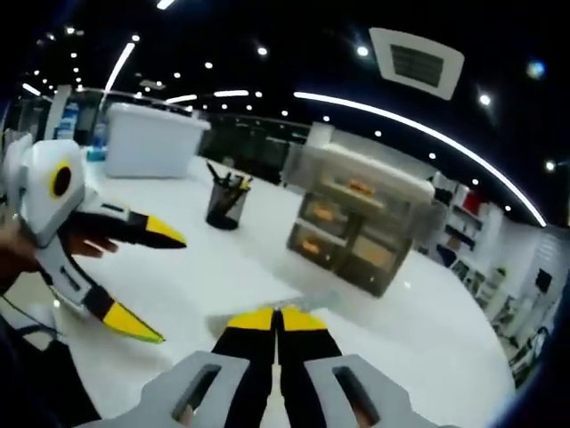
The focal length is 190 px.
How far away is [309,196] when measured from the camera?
362 millimetres

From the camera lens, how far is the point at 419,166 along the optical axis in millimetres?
4022

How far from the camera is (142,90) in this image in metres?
3.62

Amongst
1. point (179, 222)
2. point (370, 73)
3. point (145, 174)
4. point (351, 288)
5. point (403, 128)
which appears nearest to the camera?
point (351, 288)

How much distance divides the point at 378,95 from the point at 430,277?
11.273ft

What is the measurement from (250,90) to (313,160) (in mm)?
5115

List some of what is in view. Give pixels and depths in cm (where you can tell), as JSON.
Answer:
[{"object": "big white desk", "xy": [205, 267], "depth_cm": 25.8}, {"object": "black mesh pen cup", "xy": [224, 203]}, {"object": "white lidded bin", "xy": [151, 138], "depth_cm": 48.5}]

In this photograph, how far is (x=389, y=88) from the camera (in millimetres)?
2197

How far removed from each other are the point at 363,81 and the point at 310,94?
52.52 inches

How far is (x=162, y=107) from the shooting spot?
4.49 metres

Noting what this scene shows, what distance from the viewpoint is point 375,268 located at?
0.31m

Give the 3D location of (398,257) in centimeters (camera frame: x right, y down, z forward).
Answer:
(21.0, 6.5, 28.4)

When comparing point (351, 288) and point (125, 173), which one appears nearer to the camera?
point (351, 288)

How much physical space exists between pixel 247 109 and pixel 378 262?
19.376 ft

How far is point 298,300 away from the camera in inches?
10.14

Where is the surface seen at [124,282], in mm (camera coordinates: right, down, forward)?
(-187, 74, 161)

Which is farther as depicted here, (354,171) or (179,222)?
(179,222)

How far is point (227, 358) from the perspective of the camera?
52 mm
